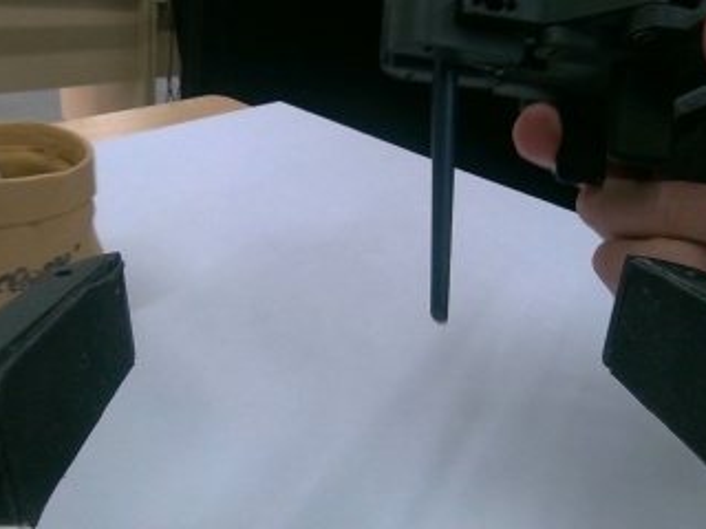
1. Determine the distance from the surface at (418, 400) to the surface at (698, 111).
16 centimetres
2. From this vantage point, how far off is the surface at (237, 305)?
26 centimetres
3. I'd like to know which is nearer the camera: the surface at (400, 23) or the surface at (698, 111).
The surface at (400, 23)
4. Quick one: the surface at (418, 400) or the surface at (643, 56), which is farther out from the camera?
The surface at (418, 400)
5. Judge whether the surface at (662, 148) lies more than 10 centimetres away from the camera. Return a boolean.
True
